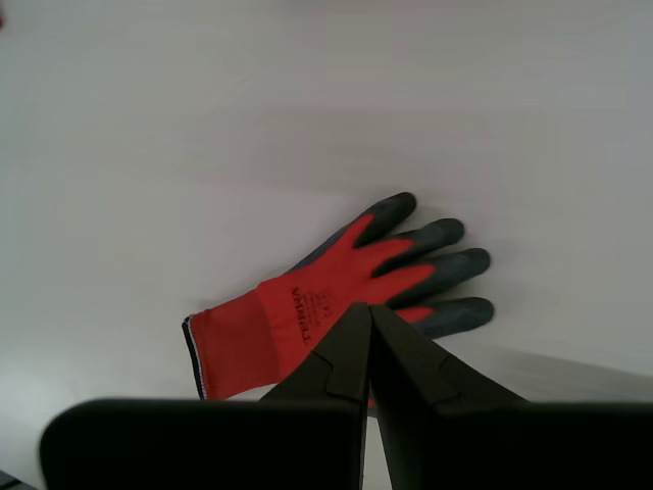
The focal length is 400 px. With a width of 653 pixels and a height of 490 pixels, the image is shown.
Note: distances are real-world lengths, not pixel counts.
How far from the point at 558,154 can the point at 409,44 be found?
0.154 m

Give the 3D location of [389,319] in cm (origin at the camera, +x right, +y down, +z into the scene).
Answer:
(1.3, 1.7, 9.3)

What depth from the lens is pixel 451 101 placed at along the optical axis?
12.46 inches

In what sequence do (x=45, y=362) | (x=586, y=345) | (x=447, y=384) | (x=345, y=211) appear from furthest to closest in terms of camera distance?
1. (x=45, y=362)
2. (x=345, y=211)
3. (x=586, y=345)
4. (x=447, y=384)

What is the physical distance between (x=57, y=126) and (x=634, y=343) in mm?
620

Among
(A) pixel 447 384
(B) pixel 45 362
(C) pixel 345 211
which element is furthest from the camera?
(B) pixel 45 362

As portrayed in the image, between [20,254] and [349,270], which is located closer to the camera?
[349,270]

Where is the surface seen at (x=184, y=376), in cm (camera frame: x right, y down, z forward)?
(-13.8, 12.0, 36.4)

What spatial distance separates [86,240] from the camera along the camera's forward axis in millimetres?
435

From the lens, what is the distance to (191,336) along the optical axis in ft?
1.101

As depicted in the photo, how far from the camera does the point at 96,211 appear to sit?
1.433ft

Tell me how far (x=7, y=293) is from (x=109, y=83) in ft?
0.910

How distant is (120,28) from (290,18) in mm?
236

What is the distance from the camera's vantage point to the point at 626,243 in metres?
0.262

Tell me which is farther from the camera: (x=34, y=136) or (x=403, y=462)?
(x=34, y=136)

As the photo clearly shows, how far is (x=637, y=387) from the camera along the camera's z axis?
0.815 feet

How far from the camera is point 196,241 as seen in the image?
1.256 ft

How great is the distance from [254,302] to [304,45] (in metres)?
0.246

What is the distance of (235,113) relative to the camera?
390 millimetres

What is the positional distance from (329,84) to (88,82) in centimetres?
32.4

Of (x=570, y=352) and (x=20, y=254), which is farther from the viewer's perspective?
(x=20, y=254)

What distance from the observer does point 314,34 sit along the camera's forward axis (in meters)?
0.373

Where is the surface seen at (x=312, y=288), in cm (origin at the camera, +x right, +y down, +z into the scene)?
(-1.7, 3.3, 31.9)
